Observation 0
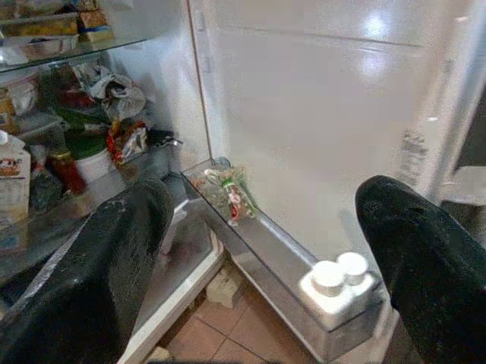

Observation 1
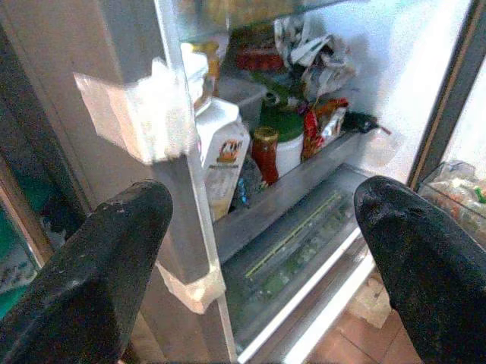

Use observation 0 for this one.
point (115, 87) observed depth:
700 millimeters
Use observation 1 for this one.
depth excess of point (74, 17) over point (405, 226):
57 millimeters
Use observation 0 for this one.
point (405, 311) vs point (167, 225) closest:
point (405, 311)
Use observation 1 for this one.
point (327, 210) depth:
617 millimeters
